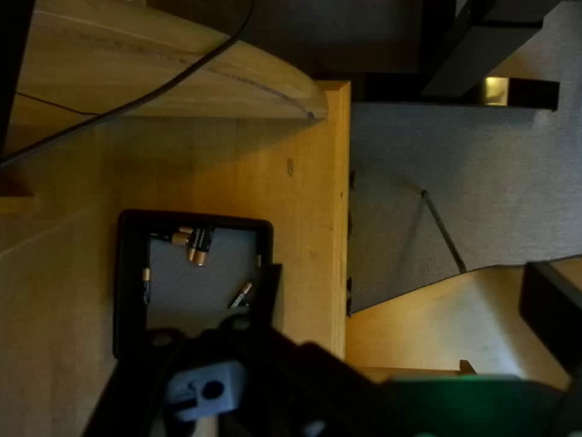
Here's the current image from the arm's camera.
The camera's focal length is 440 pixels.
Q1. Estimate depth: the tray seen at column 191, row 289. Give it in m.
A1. 0.547

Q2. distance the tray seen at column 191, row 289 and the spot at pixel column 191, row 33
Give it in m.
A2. 0.321

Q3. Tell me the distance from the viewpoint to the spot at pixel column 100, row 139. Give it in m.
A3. 0.542

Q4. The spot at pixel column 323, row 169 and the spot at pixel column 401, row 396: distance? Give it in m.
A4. 0.438

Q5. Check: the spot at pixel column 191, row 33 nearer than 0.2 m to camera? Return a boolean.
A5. False

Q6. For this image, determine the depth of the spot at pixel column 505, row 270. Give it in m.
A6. 0.845

